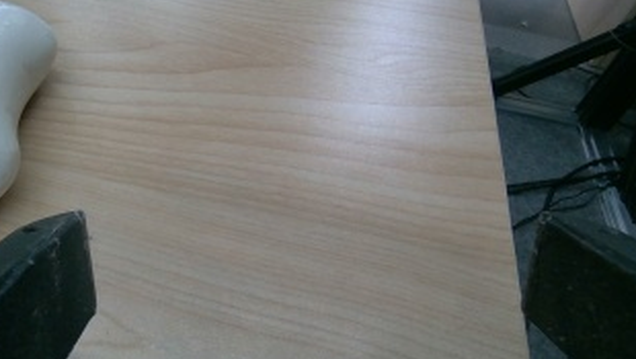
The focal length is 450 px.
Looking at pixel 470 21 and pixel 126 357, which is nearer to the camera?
pixel 126 357

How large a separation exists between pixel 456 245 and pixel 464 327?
28 millimetres

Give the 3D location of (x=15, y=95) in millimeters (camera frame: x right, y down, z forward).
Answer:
(-99, -28, 137)

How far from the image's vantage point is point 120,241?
4.95 inches

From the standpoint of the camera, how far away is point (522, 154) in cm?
115.2

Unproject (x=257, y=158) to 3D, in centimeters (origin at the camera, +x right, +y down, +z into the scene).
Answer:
(-2.2, -0.7, 15.6)

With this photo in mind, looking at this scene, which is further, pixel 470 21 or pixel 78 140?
pixel 470 21

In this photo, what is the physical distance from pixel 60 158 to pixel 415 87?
0.470 ft

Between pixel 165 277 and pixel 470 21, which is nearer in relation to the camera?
pixel 165 277

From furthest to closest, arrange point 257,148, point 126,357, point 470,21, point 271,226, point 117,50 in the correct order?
point 470,21 > point 117,50 > point 257,148 > point 271,226 > point 126,357

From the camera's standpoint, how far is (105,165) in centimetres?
14.5

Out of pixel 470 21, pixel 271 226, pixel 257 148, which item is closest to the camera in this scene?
pixel 271 226

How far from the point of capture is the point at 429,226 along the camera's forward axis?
147mm

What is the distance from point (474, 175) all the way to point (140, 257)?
0.117m

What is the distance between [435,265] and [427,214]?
20 millimetres

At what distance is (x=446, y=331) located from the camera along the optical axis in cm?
12.3

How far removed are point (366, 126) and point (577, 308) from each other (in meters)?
0.110

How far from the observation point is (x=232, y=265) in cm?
12.6

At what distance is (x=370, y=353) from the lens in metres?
0.115

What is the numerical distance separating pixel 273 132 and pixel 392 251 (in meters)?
0.062

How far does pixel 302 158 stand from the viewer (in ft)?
0.522

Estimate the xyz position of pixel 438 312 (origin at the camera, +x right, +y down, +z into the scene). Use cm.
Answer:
(3.3, 3.7, 12.7)

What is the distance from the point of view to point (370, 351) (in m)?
0.116
